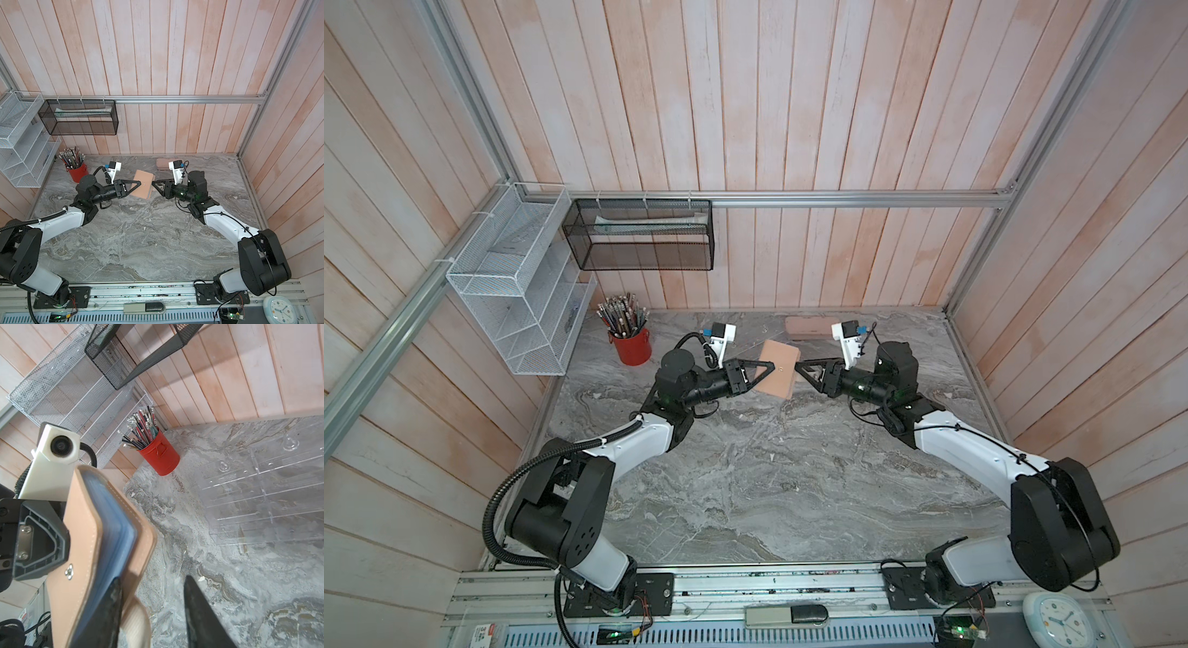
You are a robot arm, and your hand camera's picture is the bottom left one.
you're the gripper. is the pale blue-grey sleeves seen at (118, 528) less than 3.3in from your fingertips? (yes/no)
yes
